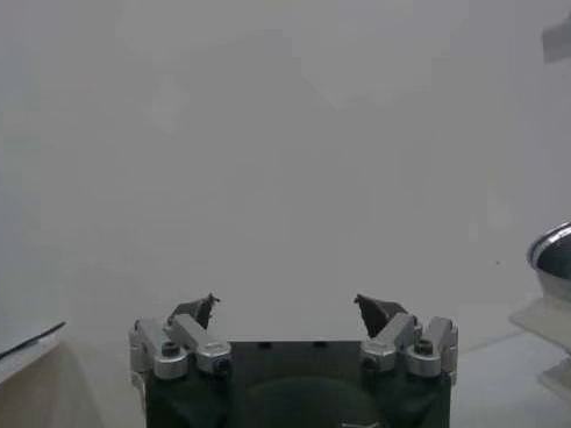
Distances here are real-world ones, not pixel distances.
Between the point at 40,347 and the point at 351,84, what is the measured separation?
2.216 feet

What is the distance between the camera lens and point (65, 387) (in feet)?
2.158

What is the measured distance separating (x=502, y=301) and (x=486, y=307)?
0.097 ft

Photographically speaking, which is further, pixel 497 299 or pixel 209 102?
pixel 497 299

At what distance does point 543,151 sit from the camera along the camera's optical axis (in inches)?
25.69

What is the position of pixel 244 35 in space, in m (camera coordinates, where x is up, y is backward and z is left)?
(0.287, -0.611, 0.066)

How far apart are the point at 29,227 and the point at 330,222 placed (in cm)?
51.3

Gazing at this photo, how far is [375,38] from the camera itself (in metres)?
0.620

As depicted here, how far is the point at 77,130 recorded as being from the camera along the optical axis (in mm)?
616

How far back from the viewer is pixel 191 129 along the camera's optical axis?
0.622m

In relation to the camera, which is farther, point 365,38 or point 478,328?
point 478,328

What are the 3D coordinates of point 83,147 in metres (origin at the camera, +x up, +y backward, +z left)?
(0.111, -0.618, 0.338)

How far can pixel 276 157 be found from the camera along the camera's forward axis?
632 mm

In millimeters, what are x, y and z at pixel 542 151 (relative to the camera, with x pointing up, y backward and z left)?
(103, -653, -425)

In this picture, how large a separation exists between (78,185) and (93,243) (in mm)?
101

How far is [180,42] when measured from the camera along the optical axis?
0.609 metres

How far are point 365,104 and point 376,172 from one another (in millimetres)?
113

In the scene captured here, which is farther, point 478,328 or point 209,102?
point 478,328

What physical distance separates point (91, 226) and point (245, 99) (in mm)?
336

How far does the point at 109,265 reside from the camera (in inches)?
25.12

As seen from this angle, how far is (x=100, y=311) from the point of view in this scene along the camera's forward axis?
645 millimetres
